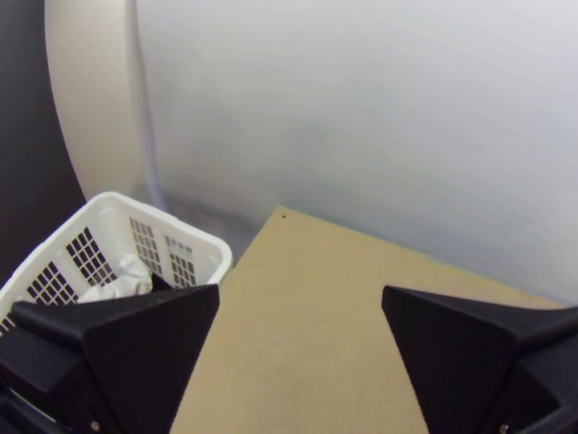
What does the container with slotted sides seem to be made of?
It seems to be made of white plastic.
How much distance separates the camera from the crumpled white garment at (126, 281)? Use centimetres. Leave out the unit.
56.5
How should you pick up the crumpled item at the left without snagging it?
Pinch a loose fold gently and lift it straight up, clear of the slotted sides around it.
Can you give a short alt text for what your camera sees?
White laundry basket beside a bare tan board
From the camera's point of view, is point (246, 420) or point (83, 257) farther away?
point (83, 257)
